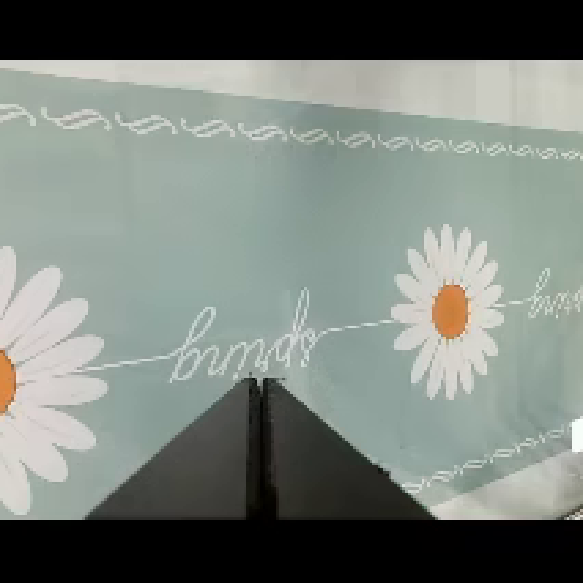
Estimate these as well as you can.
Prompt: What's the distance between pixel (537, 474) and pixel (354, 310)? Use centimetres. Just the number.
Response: 24.0

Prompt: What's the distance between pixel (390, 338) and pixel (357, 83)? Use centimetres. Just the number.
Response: 15.7

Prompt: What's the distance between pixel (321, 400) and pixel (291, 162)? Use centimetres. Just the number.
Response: 13.7

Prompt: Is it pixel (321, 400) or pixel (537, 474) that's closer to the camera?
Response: pixel (321, 400)

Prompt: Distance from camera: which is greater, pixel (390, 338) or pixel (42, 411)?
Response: pixel (390, 338)

